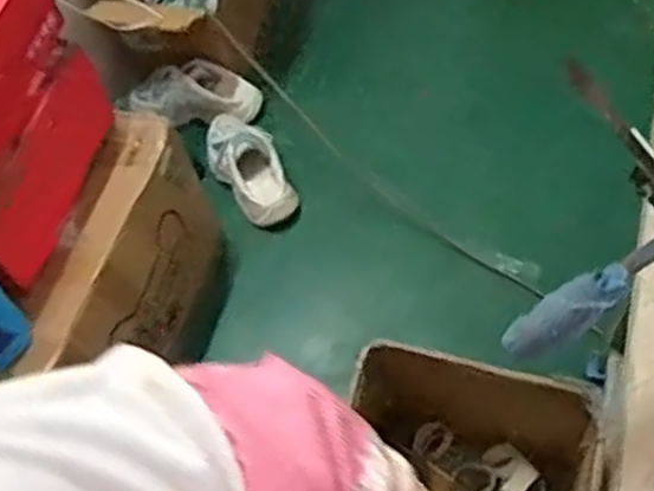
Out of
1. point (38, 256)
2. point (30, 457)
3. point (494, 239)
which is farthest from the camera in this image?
point (494, 239)

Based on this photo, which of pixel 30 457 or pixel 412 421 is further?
pixel 412 421

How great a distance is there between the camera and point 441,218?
1.361 metres

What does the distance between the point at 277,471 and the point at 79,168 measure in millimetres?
941

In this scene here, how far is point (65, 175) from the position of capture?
45.26 inches

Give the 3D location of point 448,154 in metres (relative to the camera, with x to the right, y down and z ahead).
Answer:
(0.210, -0.152, 1.378)

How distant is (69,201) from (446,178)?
0.591 m

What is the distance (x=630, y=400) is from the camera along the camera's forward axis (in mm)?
500

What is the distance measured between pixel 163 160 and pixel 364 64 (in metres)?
0.452

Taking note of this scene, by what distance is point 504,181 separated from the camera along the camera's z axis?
1.322 m

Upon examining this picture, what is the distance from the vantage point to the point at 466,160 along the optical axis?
4.471ft

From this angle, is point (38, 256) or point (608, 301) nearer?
point (608, 301)

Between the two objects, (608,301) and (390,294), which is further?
(390,294)

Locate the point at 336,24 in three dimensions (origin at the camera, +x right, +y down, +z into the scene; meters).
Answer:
(0.025, -0.403, 1.527)

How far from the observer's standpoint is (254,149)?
140.6 cm

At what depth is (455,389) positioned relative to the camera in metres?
1.136

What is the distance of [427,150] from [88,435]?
1191mm

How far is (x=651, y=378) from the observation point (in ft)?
1.657

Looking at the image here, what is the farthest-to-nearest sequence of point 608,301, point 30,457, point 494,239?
point 494,239, point 608,301, point 30,457

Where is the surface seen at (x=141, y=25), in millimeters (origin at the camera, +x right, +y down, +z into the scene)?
(-301, -364, 1421)

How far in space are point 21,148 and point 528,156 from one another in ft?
2.429

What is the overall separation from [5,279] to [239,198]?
1.648 feet

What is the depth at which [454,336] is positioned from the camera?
130.2 cm
